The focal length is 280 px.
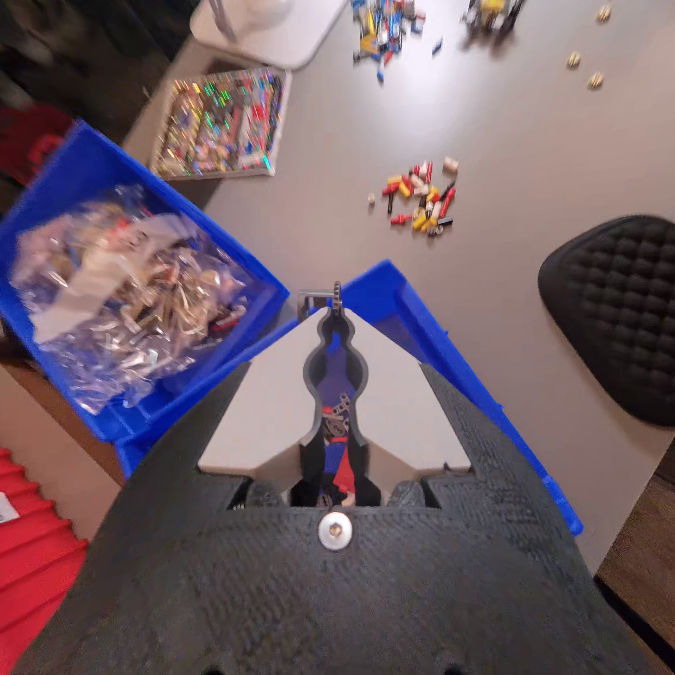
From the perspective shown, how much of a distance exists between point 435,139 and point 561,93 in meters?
0.135

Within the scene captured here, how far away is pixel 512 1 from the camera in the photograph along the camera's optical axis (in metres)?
0.326

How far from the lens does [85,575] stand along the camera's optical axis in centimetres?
4.8

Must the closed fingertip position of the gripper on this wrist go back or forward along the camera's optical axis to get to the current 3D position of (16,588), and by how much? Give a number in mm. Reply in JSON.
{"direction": "forward", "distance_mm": 91}

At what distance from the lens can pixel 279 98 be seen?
0.388 m

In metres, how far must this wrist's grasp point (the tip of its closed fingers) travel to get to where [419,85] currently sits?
0.366

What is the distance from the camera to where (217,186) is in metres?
0.391

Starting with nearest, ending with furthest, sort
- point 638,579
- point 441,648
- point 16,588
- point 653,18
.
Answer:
point 441,648 → point 16,588 → point 653,18 → point 638,579

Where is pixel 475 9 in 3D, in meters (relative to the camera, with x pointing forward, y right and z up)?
(0.326, 0.159, 0.378)

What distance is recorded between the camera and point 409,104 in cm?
34.6

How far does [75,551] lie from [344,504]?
281 millimetres

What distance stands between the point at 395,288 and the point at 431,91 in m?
0.269

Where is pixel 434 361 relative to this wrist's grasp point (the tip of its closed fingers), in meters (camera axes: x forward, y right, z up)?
(0.133, 0.098, -0.038)

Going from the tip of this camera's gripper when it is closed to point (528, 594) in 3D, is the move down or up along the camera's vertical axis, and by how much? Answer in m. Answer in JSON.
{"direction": "down", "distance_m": 0.054}

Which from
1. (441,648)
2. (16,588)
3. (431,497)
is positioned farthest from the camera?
(16,588)

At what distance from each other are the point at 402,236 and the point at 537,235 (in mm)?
137

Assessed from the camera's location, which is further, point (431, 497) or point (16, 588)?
point (16, 588)

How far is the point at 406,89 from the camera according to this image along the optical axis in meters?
0.350

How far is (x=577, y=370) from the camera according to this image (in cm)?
26.8

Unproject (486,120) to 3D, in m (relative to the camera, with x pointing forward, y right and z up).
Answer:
(0.322, 0.169, 0.248)

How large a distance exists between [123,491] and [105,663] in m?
0.029

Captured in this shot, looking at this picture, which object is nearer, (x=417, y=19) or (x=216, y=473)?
(x=216, y=473)

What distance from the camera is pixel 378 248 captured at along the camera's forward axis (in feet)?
1.078

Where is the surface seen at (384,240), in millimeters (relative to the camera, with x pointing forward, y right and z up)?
(329, 54, 112)

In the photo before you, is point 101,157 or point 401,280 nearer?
point 401,280

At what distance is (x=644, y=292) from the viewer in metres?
0.249

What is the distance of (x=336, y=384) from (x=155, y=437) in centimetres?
18.1
